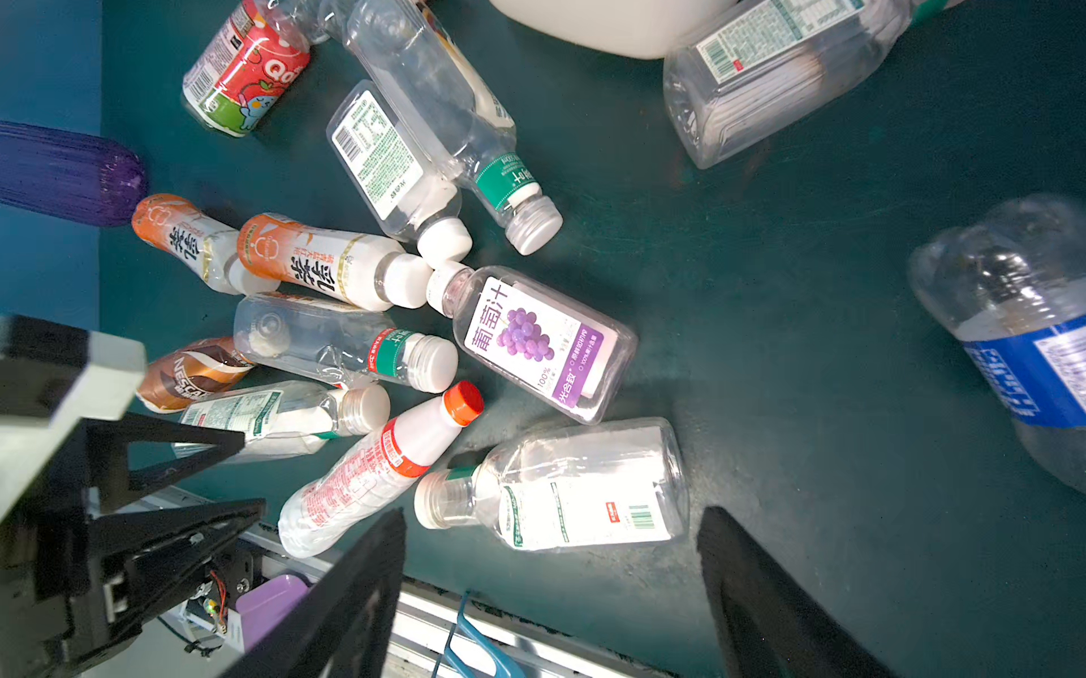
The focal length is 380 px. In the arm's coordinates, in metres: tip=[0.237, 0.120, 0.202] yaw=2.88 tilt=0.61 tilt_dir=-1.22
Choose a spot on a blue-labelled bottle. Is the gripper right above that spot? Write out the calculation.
Blue-labelled bottle: pixel (997, 276)
Spot straight below the gripper: (640, 392)
Offset right in the image ≈ 0.161 m
Offset up in the image ≈ 0.065 m
Image right, in the arm's axes = (cos(yaw), sin(yaw)) = (cos(2.88), sin(2.88)) = (-0.966, 0.259)
Image up, in the arm's axes = (-sin(yaw), cos(yaw)) = (-0.259, -0.966)
Move = offset right * image right + offset up * image up = 0.161 * (-0.966, 0.259) + 0.065 * (-0.259, -0.966) = (-0.172, -0.021) m
New position = tip + move = (0.237, 0.120) + (-0.172, -0.021) = (0.065, 0.099) m
Distance to move = sqrt((-0.172)^2 + (-0.021)^2) = 0.173 m
Lined up (within 0.02 m)? 0.173 >= 0.02, so no
